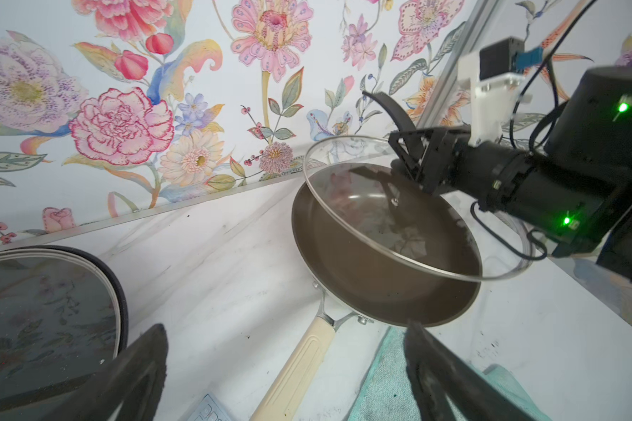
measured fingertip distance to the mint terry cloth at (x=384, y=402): 326 mm
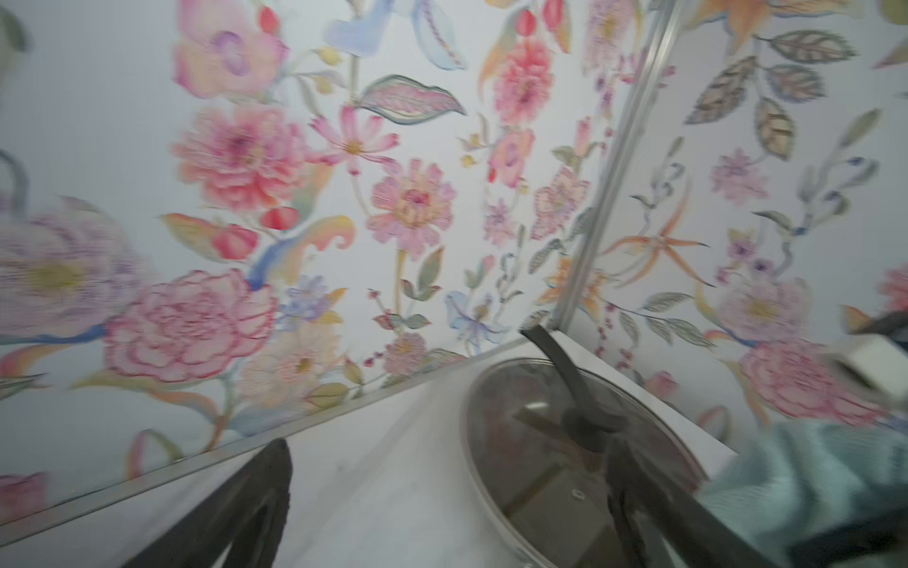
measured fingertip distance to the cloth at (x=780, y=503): 242 mm
